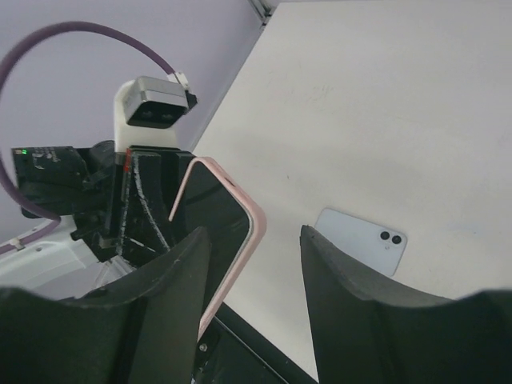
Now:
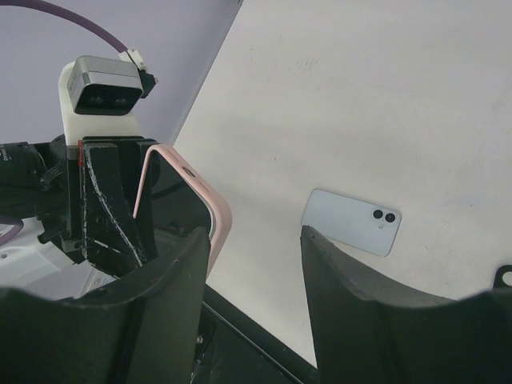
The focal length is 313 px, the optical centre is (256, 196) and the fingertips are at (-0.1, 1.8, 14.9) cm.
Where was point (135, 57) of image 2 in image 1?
[181, 79]
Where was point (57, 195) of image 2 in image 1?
[94, 196]
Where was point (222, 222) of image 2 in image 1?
[259, 228]
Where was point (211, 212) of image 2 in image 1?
[250, 219]
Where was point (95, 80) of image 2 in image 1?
[151, 97]
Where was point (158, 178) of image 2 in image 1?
[195, 187]
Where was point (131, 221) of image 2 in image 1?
[167, 223]
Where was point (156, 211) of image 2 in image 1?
[188, 216]
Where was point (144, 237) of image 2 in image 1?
[178, 238]
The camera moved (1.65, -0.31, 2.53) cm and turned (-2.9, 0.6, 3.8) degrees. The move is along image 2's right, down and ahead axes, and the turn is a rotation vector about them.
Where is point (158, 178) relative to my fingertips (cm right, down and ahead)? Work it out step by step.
Match in image 1: (195, 187)
Lens distortion: small
With the camera's turn undone = (195, 187) rotated by (2.9, -0.6, -3.8) degrees = (190, 175)
Shift in x = 190 - 158 = 32 px
Pixels from centre = 190 - 256 = -66 px
Depth = (focal length * move right - pixels from centre * move ahead) / shift = (313 * 1.65 - (-66) * 2.53) / 32 = (516.45 - (-166.98)) / 32 = 683.43 / 32 = 21.4 cm
Right of the camera = (x - centre x) * depth / focal length = (158 - 256) * 21.4 / 313 = -6.7 cm
Down from the camera = (y - centre y) * depth / focal length = (178 - 196) * 21.4 / 313 = -1.2 cm
Offset = (right, down, depth) - fingertips = (-6.7, -1.2, 21.4) - (-0.1, 1.8, 14.9) = (-6.6, -3.0, 6.5) cm
Between the fingers? no
